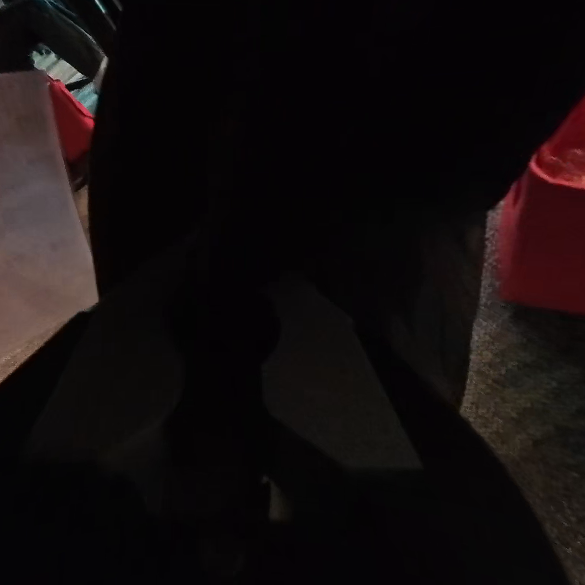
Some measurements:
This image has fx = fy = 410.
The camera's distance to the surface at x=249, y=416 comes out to 108 millimetres.
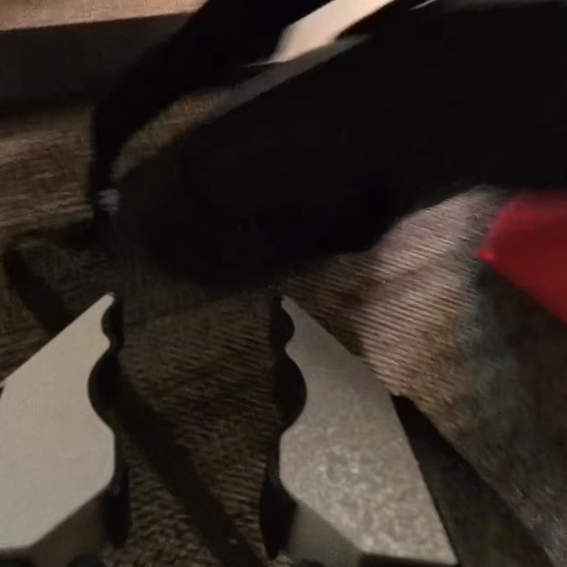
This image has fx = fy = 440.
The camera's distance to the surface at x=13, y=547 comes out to 52 millimetres.
